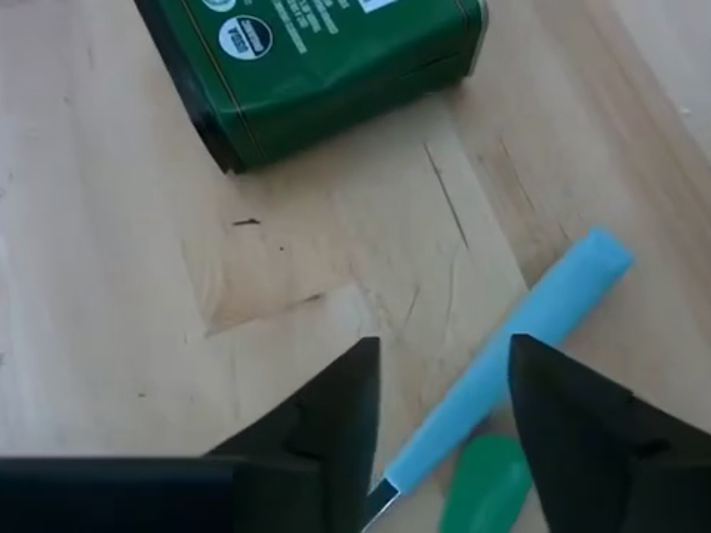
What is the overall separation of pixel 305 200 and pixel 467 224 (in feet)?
0.160

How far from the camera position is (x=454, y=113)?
151mm

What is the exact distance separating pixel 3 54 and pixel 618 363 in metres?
0.208

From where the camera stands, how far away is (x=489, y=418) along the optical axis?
0.424 ft

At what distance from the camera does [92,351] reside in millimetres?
136

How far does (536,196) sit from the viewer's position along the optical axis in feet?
0.471

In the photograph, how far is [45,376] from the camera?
135mm

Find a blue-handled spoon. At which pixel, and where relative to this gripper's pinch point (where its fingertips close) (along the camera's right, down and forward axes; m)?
(536, 314), offset (0.030, -0.007, 0.022)

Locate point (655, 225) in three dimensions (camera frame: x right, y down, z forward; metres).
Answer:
(0.093, -0.013, 0.140)

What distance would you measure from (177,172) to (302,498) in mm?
119

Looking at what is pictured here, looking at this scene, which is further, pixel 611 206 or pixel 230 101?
pixel 611 206

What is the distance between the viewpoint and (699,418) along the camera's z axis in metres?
0.127

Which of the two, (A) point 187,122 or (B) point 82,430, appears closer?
(B) point 82,430

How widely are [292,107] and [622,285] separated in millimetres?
107

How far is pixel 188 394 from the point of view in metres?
0.133

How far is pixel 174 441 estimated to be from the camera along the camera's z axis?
130 millimetres

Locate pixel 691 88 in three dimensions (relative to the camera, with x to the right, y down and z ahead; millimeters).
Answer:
(113, -61, 151)
